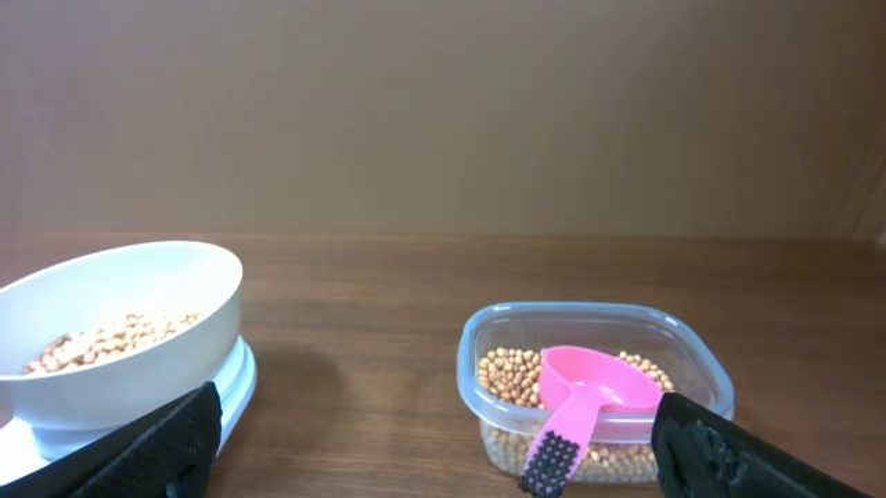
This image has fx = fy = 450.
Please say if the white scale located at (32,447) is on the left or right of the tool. Left.
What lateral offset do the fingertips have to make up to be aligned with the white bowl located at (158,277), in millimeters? 239 mm to the left.
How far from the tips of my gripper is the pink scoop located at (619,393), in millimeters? Roughly 252 mm.
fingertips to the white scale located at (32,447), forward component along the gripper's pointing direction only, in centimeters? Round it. Roughly 13 cm.
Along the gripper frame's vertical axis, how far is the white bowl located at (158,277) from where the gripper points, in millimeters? 108 mm down.
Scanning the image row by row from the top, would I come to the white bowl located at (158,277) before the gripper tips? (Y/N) Y.
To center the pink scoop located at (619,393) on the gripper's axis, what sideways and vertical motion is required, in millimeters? 122 mm to the right, 145 mm down.
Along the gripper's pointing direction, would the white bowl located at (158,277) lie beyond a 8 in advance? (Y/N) Y.
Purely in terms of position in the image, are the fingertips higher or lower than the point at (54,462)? Higher.
